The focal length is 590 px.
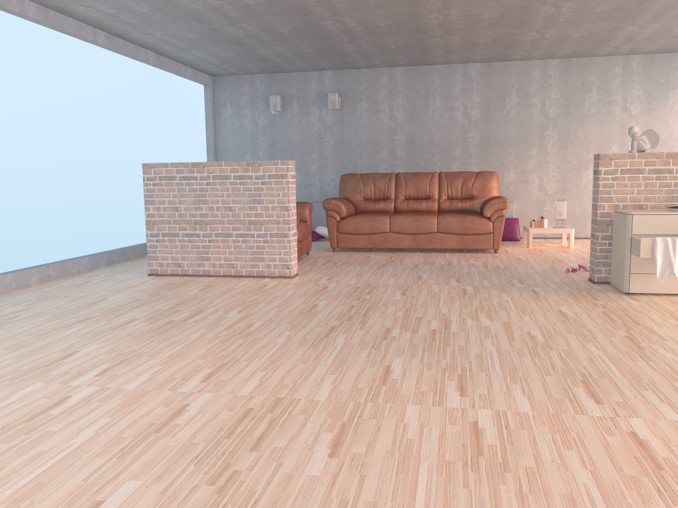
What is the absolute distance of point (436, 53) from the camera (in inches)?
296

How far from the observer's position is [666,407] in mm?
2237

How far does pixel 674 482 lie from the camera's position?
1694 mm

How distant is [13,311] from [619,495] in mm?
3940

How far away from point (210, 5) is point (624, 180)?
12.8 feet

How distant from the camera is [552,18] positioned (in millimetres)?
5967

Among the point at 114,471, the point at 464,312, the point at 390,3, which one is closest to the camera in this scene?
the point at 114,471

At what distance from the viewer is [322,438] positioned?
2017mm

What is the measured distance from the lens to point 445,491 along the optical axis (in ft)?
5.45

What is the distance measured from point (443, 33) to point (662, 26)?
2.34 meters

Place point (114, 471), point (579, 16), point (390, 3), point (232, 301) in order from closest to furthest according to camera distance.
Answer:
point (114, 471)
point (232, 301)
point (390, 3)
point (579, 16)

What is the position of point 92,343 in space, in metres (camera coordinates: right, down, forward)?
(-1.36, 0.50, 3.25)

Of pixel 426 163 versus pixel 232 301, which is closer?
pixel 232 301

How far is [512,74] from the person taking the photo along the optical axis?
26.7 feet

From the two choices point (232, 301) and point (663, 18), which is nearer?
point (232, 301)

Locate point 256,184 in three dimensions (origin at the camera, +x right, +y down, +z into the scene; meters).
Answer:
(-0.74, -0.62, 5.25)

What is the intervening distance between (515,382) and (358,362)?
0.73 m

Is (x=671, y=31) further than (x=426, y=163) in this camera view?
No

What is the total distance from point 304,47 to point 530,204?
3799 mm

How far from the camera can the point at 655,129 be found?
7890mm

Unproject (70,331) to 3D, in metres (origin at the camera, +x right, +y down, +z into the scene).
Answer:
(-1.61, 0.47, 3.52)

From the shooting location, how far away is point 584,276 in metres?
5.16

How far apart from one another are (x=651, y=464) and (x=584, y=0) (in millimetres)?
4820
